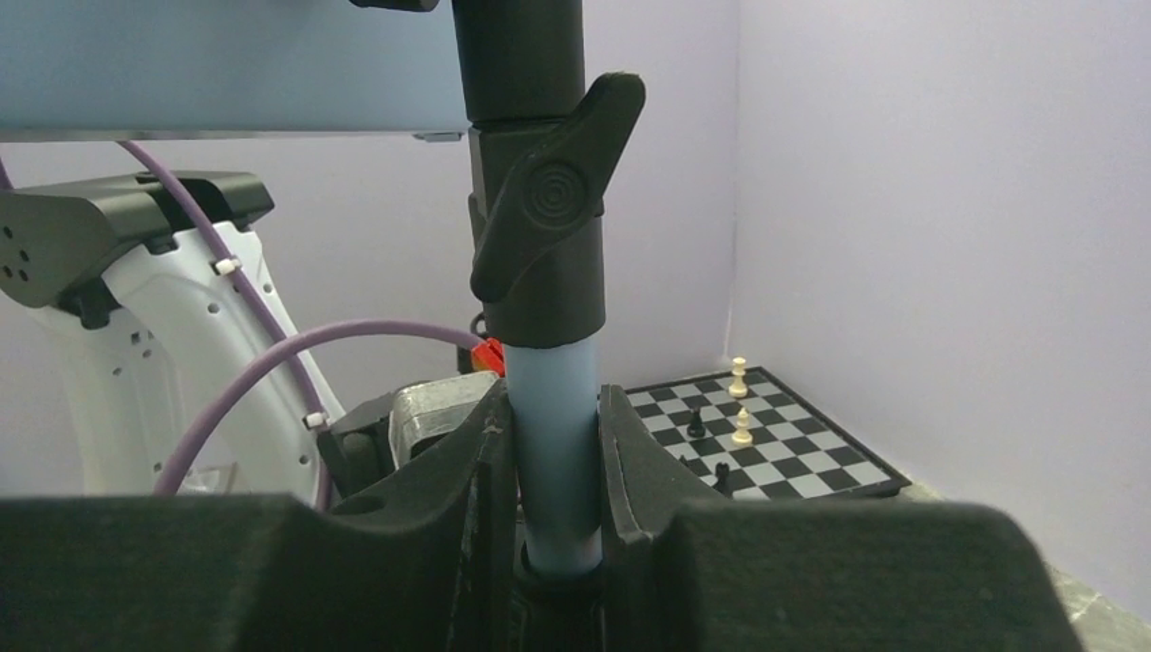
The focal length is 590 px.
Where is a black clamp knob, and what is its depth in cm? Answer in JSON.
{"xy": [549, 200], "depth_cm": 9.5}
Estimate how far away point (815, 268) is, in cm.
78.5
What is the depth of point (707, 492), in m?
0.082
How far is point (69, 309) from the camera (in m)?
0.320
